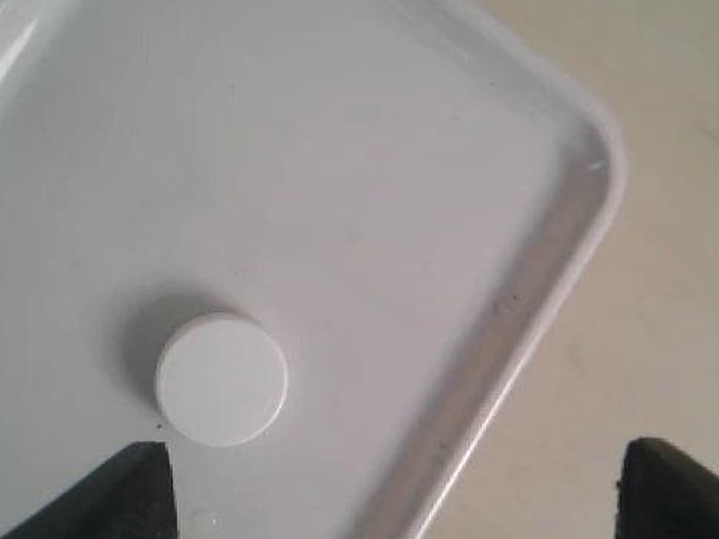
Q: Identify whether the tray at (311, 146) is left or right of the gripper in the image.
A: Left.
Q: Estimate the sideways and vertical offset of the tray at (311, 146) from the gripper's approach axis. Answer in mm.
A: 26 millimeters to the left; 33 millimeters up.
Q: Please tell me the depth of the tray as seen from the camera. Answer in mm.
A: 240 millimeters.
